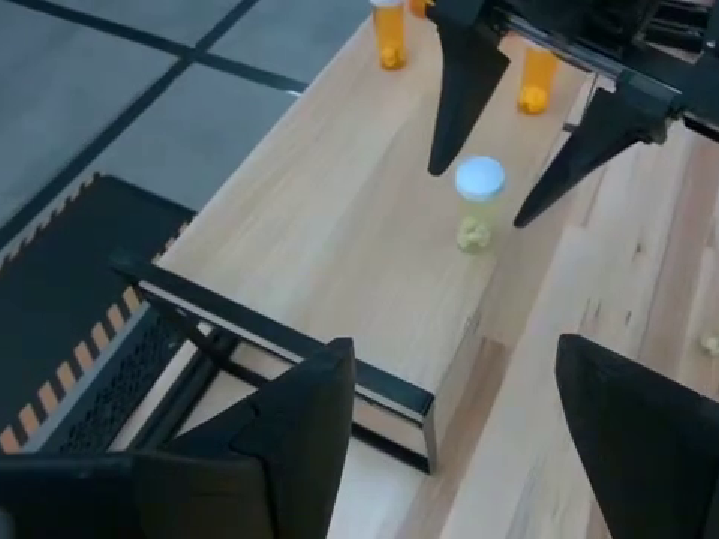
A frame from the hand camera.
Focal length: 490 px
Q: Pixel column 301, row 467 and pixel column 107, row 364: which of them is farther from the lens?
A: pixel column 107, row 364
Q: Checking: how far is pixel column 454, row 497 from my camera right now, in cm?
A: 36.0 centimeters
Q: State how much farther from the camera pixel column 226, row 41 is than pixel column 8, row 247. Answer in cm.
A: 45.7 centimeters
Q: Relative to the camera, is pixel column 159, row 491 farther off than pixel column 110, row 427? (Y/N)
A: N
